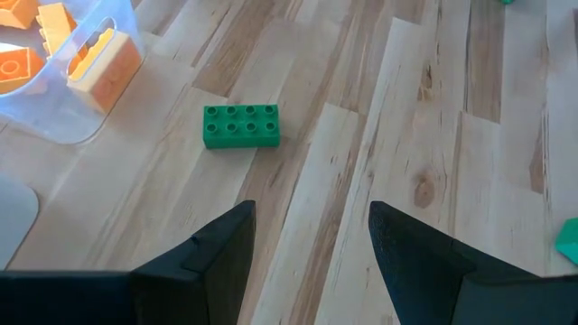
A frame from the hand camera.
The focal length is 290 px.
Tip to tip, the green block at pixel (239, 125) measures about 6.3 cm.
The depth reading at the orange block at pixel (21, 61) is 24.4 cm.
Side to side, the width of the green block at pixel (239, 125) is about 3.7 cm.
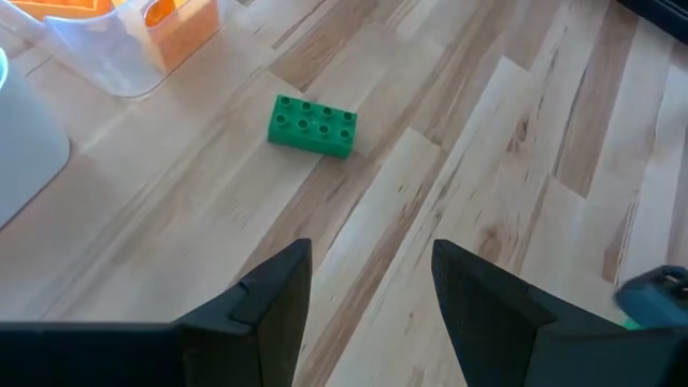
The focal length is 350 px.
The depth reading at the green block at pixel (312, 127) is 26.3 cm.
